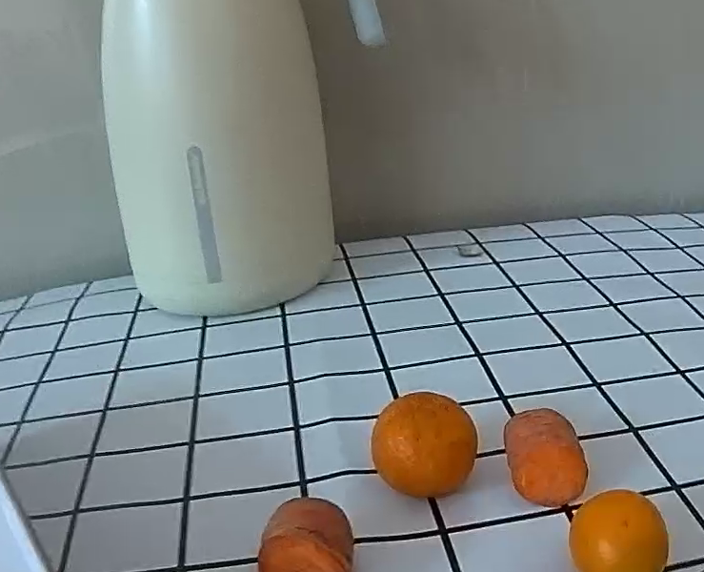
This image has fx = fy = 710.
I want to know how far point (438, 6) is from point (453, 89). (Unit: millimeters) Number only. 63
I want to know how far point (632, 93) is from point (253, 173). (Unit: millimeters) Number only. 315
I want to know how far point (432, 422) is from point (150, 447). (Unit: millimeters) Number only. 130
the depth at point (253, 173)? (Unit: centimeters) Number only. 38.9
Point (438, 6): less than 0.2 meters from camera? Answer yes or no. No
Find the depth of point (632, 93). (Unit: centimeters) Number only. 52.0
